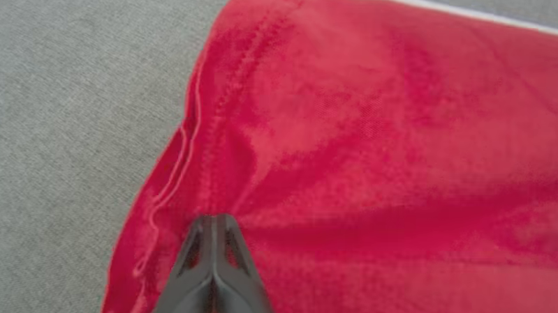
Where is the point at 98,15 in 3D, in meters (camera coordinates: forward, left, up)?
(0.208, 0.109, 0.086)

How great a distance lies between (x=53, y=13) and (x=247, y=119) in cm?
17.7

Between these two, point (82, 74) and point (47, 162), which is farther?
point (82, 74)

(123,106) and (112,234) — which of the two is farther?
(123,106)

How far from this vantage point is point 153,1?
0.21 meters

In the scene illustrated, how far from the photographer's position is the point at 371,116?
0.411ft

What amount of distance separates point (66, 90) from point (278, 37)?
122mm

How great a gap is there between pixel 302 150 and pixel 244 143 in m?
0.02

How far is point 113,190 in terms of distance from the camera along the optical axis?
0.468ft

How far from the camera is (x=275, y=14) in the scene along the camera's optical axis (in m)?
0.13

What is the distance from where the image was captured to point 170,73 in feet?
0.58

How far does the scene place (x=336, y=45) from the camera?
0.426ft

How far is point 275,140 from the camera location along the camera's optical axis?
0.399ft

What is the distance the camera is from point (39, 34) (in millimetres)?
203

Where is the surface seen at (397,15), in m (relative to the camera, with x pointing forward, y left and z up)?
(0.135, -0.040, 0.048)

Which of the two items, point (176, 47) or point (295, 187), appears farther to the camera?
point (176, 47)

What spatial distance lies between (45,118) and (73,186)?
0.158ft
